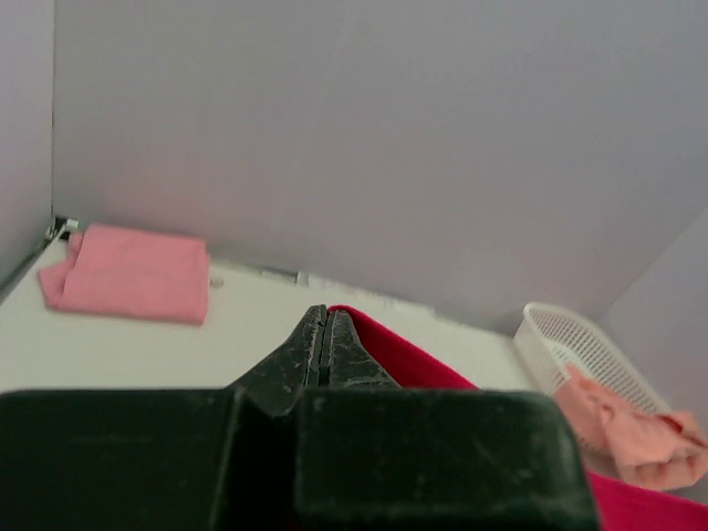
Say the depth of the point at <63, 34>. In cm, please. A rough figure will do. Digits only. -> 60
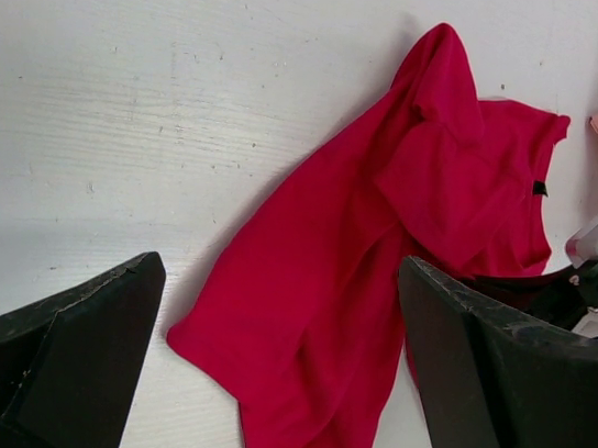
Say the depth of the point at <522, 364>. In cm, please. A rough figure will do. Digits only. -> 7
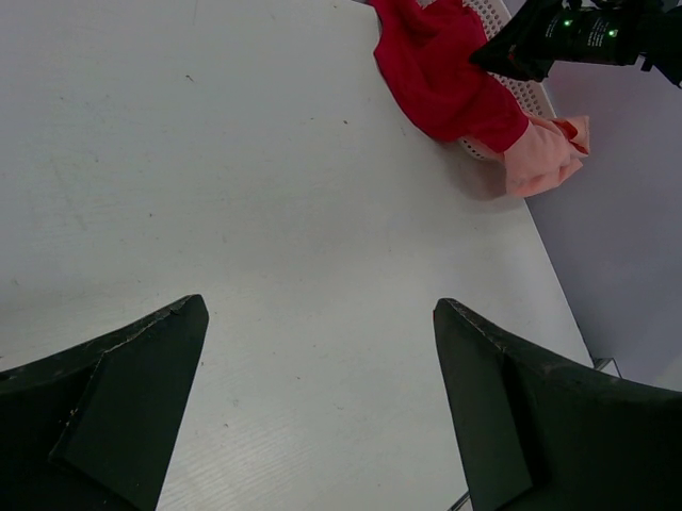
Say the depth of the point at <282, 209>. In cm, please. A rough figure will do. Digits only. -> 45
